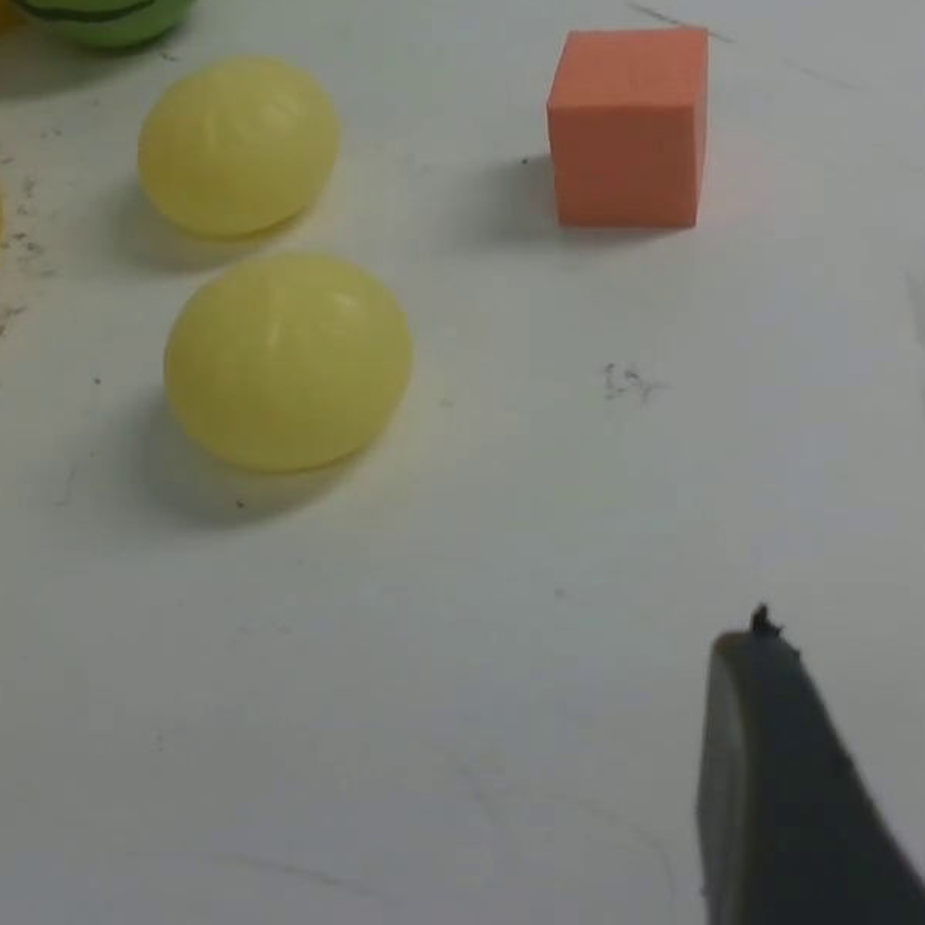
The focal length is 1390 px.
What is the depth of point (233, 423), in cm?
28.9
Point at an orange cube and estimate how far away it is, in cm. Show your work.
Location: (630, 84)
Endpoints: (627, 31), (627, 227)
Apparent size = 227 - 31 = 196 px
Physical size ≈ 4.7 cm
Depth = focal length × physical size / apparent size = 1390 × 4.7 / 196 = 33.3 cm
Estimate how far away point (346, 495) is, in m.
0.297
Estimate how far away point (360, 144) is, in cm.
38.9
